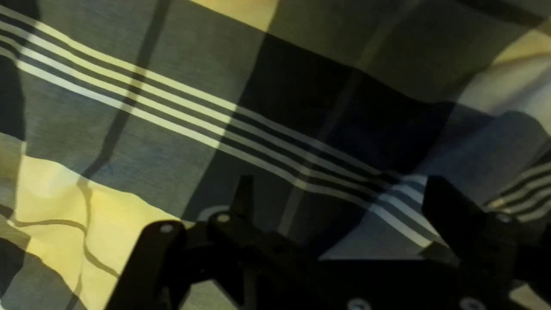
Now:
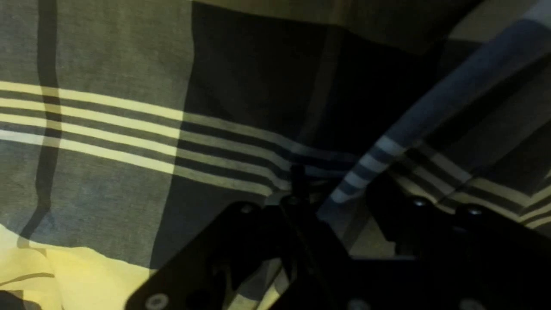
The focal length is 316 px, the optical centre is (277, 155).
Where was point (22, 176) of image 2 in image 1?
[97, 129]
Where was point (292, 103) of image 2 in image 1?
[315, 113]
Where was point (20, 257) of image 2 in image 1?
[66, 197]
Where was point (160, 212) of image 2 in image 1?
[199, 176]
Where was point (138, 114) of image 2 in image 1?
[201, 100]
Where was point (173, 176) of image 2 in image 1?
[217, 150]
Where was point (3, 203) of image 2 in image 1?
[73, 148]
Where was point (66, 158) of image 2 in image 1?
[133, 122]
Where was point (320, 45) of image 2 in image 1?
[342, 79]
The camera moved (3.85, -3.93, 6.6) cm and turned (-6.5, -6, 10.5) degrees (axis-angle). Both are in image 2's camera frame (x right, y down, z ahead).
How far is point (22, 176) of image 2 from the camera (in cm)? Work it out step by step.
In image 1: (97, 129)
Lens distortion: small
With the camera's turn undone = (97, 129) rotated by (6.5, 6, -10.5) degrees = (132, 124)
Shift in x = 132 - 22 = 110 px
Pixels from centre = 132 - 277 = -145 px
Depth = (focal length · move right - pixels from centre · move ahead) / shift = (316 · 3.85 - (-145) · 6.6) / 110 = (1216.6 - (-957)) / 110 = 2173.6 / 110 = 19.8 cm
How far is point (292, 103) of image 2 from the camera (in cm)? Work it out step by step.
In image 1: (315, 113)
Lens distortion: small
With the camera's turn undone = (315, 113) rotated by (6.5, 6, -10.5) degrees = (338, 65)
Shift in x = 338 - 292 = 46 px
Pixels from centre = 338 - 277 = 61 px
Depth = (focal length · move right - pixels from centre · move ahead) / shift = (316 · 3.85 - 61 · 6.6) / 46 = (1216.6 - 402.6) / 46 = 814 / 46 = 17.7 cm
